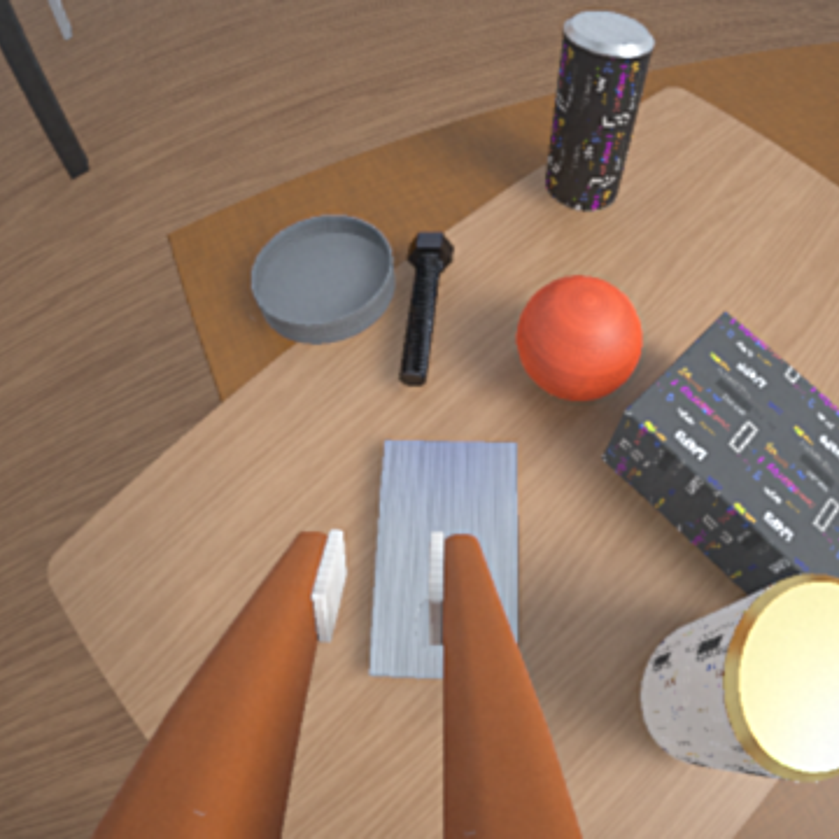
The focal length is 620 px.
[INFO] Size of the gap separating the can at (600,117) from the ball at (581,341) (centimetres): 9.5 centimeters
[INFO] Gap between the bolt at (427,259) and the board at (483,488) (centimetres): 3.4 centimeters
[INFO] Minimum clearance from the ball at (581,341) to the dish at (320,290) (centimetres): 8.4 centimeters
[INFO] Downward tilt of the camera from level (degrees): 63°
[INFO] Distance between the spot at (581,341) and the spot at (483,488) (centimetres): 8.7 centimeters
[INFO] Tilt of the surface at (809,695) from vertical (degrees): 90°
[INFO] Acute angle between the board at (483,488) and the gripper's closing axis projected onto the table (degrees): 88°
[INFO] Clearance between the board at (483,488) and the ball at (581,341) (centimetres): 3.1 centimeters
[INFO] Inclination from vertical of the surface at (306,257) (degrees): 90°
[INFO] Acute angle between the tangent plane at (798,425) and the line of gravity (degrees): 90°
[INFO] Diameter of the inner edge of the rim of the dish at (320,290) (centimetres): 8.6 centimeters
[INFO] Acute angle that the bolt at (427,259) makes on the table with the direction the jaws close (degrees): 85°
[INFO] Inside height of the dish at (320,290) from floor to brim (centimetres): 1.6 centimeters
